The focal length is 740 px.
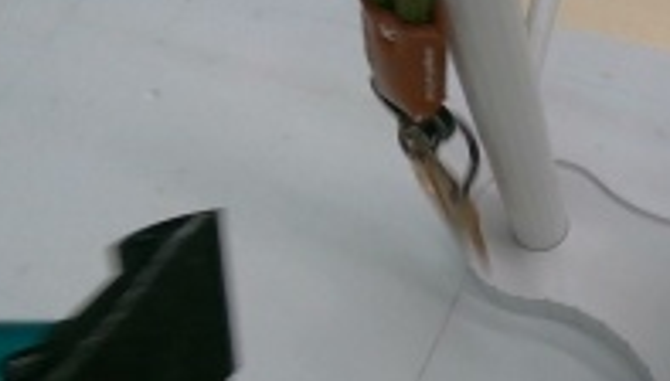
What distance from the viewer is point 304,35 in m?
0.37

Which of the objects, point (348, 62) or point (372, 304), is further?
point (348, 62)

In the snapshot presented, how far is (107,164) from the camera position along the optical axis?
0.37m

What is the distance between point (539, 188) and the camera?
226 mm

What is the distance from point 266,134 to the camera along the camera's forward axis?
344 mm

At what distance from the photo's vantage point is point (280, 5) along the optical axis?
1.265ft

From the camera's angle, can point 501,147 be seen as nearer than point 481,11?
No

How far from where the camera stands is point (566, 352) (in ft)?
0.81

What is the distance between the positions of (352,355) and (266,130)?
11.9 centimetres

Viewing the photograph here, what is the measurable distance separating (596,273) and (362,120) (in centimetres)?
13.0

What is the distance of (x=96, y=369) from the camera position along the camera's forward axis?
7.2 centimetres

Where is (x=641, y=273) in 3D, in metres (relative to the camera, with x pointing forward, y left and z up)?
(0.237, -0.103, -0.028)

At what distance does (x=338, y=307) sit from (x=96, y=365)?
218 mm

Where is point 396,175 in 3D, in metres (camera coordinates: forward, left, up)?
(0.308, -0.026, 0.006)

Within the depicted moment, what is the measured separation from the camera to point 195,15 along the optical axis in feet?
1.32

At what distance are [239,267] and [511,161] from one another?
0.14 meters

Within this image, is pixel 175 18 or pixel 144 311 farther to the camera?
pixel 175 18
